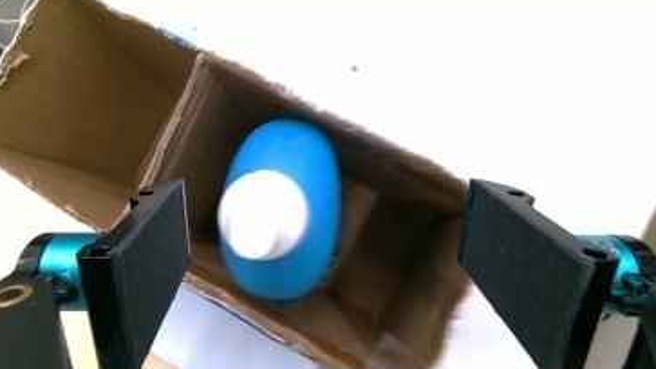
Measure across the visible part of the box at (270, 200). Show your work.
Physical size ≈ 25.3 cm
Endpoints: (14, 44), (452, 311)
Apparent size = √((452 - 14)² + (311 - 44)²) = 513 px
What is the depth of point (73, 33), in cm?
22.8
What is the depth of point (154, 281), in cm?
8.4
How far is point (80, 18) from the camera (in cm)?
22.7
